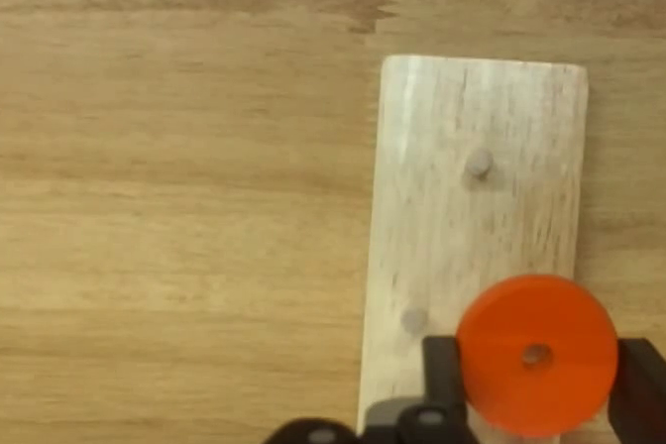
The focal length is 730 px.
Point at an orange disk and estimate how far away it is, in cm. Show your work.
Pixel: (534, 329)
Edges: (527, 275), (550, 435)
Size in pixels = √((550 - 527)² + (435 - 275)²) = 162 px
Physical size ≈ 3.6 cm
Depth = focal length × physical size / size in pixels = 730 × 3.6 / 162 = 16.2 cm
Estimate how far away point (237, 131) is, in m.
0.200
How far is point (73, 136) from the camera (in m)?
0.200
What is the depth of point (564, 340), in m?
0.159
